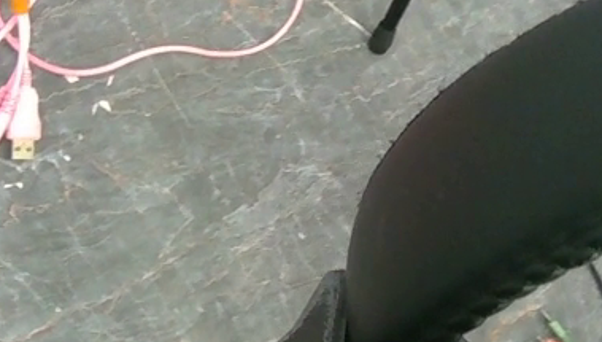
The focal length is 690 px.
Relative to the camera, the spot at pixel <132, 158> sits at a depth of 452 mm.
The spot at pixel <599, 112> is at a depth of 72 mm.
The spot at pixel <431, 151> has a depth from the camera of 89 mm.
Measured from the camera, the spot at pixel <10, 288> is 401 mm away.
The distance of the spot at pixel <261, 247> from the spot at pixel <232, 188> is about 45 mm.
